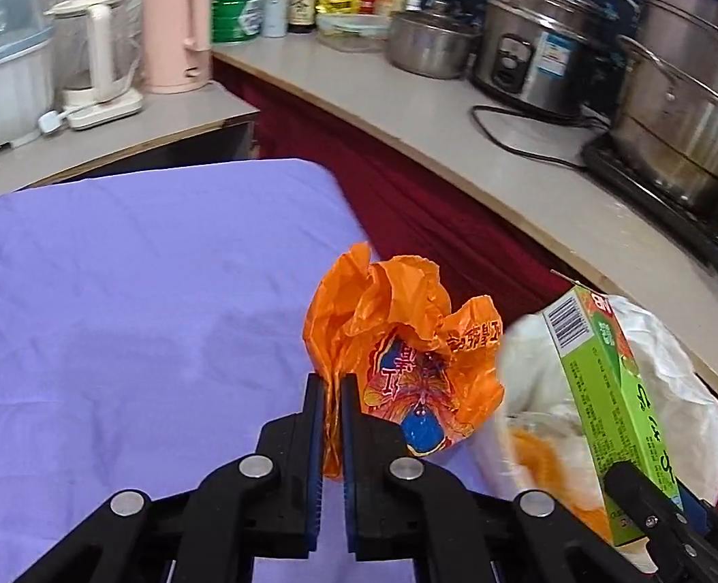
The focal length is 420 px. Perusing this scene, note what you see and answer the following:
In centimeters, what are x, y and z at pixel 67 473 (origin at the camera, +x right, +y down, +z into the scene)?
(-18.8, 12.2, 20.6)

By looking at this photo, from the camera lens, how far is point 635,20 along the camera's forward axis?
1.968ft

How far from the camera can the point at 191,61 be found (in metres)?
0.657

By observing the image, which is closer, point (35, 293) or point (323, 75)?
point (35, 293)

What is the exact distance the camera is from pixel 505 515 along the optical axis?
0.236 feet

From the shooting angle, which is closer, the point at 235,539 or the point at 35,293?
the point at 235,539

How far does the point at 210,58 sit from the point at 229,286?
60.9cm

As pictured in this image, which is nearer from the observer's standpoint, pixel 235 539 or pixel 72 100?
pixel 235 539

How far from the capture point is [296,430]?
0.092 metres

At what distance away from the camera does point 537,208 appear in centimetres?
45.4

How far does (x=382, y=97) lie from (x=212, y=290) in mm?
449

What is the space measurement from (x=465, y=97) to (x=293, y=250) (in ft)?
1.651

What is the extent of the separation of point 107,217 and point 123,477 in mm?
275

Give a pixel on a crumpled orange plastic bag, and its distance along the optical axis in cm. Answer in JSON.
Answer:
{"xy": [413, 352], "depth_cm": 15.1}

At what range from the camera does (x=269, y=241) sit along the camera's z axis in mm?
395

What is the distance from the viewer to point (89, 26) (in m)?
0.449

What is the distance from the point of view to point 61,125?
1.776ft

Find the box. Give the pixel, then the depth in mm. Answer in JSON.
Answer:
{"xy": [611, 400], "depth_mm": 180}

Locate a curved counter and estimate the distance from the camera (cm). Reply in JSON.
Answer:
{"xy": [468, 160], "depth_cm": 50.7}

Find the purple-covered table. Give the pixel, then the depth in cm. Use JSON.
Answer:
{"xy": [59, 352], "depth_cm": 26.4}

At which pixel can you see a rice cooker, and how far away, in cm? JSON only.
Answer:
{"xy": [536, 44], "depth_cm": 58.8}

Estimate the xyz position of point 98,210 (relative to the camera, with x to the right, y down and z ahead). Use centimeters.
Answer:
(-27.7, -8.5, 37.9)
